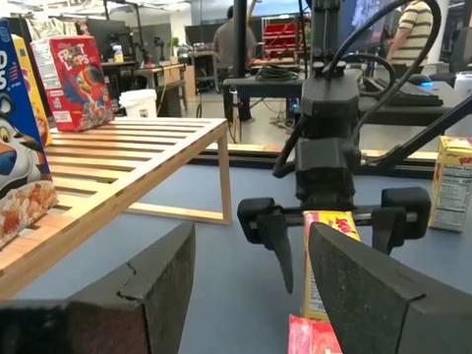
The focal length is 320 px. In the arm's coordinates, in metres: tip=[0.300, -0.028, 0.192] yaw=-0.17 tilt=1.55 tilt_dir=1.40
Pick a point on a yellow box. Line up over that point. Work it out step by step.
Yellow box: pixel (337, 219)
Where the gripper would land: (252, 317)
Gap right in the picture ~ 0.082 m
Gap up in the picture ~ 0.141 m
Picture right, in the arm's axes = (cos(yaw), sin(yaw)) = (cos(-0.17), sin(-0.17)) = (0.986, -0.169)
Picture up, in the arm's axes = (-sin(yaw), cos(yaw)) = (0.169, 0.986)
Move = gap right * picture right + gap up * picture up = 0.082 * (0.986, -0.169) + 0.141 * (0.169, 0.986) = (0.105, 0.125) m
Target = tip + move = (0.300, -0.028) + (0.105, 0.125) = (0.405, 0.097) m
Length of the move = sqrt(0.105**2 + 0.125**2) = 0.163 m
Already lined up (within 0.02 m)? 0.163 >= 0.02, so no
